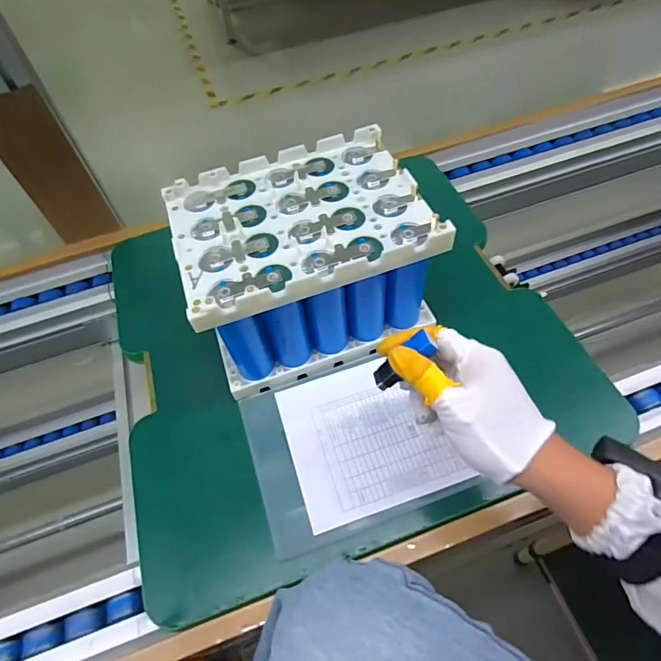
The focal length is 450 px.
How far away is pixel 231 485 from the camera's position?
440mm

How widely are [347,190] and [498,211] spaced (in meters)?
0.520

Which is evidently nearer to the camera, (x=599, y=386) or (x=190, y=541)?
(x=190, y=541)

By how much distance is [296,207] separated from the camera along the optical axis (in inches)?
17.31

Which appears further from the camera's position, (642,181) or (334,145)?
(642,181)

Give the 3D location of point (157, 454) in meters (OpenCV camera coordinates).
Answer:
(-0.180, 0.129, 0.466)

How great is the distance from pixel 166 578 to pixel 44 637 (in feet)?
0.432

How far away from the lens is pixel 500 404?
1.022ft

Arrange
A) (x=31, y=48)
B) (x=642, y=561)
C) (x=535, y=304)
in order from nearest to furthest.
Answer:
(x=642, y=561)
(x=535, y=304)
(x=31, y=48)

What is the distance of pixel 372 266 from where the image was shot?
0.385 m

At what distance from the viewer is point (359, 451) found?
452 millimetres

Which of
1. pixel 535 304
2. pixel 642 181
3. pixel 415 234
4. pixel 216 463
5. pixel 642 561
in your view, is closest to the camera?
pixel 642 561

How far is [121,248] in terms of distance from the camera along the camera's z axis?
2.084ft

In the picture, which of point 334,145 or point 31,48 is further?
point 31,48

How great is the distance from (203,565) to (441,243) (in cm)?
36.1

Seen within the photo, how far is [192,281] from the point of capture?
393 mm

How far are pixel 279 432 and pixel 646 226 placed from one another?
1.316 m

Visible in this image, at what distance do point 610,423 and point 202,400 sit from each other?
1.414 ft

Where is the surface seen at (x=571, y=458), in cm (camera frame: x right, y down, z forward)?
(16.2, 8.6, 30.1)

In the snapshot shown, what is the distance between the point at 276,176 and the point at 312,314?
153 mm

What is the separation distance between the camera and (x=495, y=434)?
0.986 ft

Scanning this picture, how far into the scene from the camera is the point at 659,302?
4.099 ft

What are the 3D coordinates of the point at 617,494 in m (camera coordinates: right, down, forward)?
(0.182, 0.104, 0.283)
